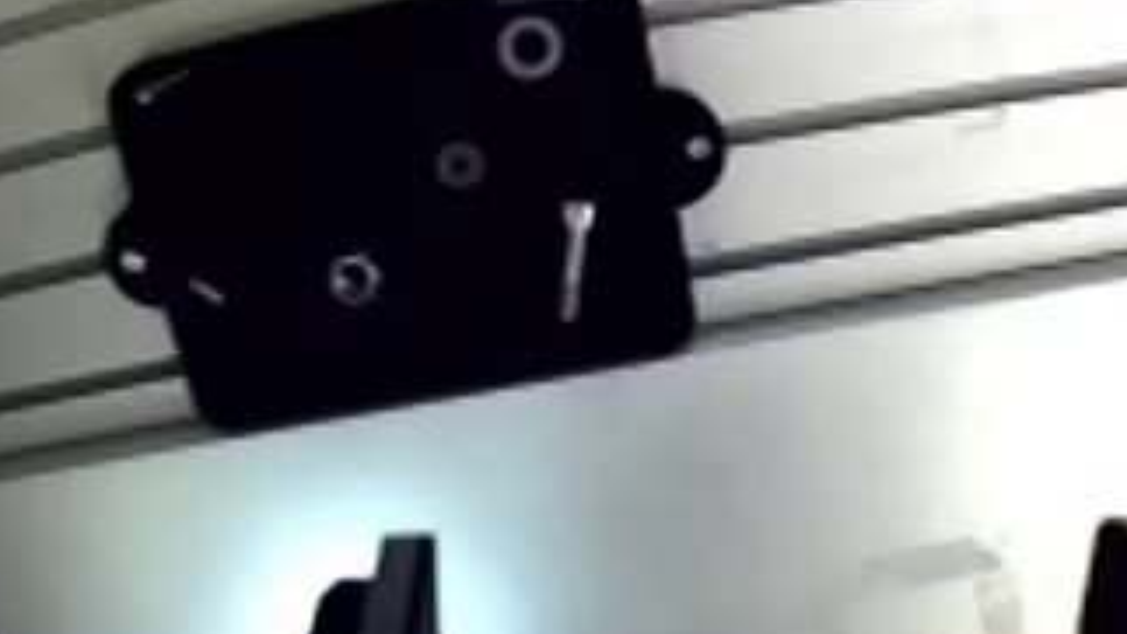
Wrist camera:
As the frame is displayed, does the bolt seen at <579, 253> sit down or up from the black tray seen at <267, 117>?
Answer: down
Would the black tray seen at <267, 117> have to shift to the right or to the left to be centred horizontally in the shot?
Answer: right
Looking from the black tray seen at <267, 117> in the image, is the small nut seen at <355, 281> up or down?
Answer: down
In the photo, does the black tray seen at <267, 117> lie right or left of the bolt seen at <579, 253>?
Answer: left
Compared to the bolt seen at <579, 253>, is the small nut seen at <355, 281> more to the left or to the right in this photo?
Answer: left
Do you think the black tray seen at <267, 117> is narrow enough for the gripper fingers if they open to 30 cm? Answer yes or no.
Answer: yes
